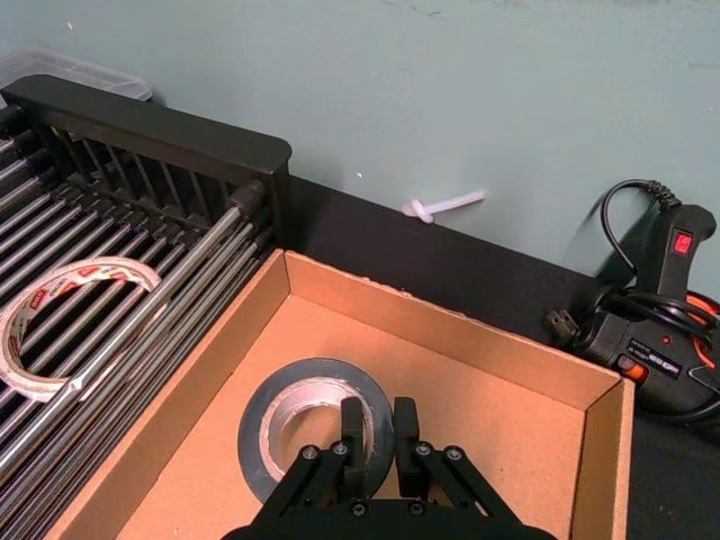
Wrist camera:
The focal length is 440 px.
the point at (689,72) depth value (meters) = 0.212
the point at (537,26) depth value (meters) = 0.227
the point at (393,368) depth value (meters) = 0.262
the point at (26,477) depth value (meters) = 0.159
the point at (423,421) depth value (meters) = 0.241
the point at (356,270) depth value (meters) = 0.315
